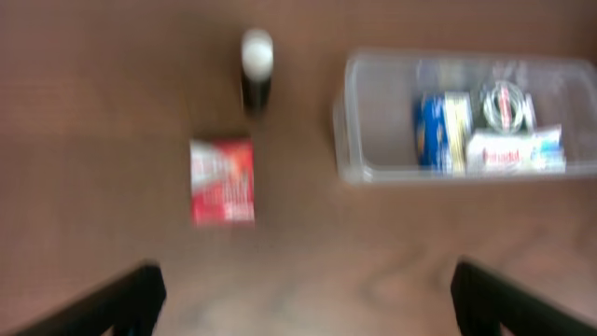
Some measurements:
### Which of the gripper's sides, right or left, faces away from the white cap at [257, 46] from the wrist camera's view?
right

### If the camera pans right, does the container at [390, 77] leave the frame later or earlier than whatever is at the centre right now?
later

